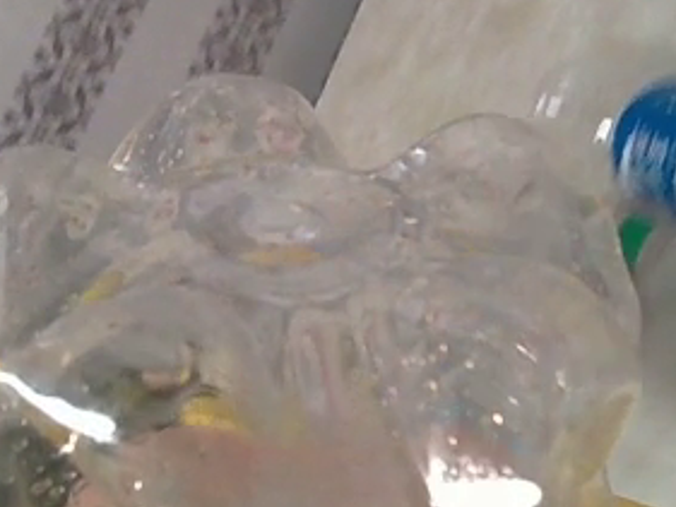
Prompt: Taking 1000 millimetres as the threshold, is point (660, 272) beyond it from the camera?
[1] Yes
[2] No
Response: [2] No

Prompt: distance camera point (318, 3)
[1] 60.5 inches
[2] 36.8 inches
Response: [2] 36.8 inches

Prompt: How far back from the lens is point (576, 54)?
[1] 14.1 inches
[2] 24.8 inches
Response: [2] 24.8 inches

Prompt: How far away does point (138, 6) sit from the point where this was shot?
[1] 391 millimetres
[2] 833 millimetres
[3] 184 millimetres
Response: [2] 833 millimetres

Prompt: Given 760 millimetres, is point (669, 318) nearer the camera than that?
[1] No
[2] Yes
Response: [2] Yes

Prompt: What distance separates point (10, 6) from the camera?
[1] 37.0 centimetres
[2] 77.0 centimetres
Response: [2] 77.0 centimetres

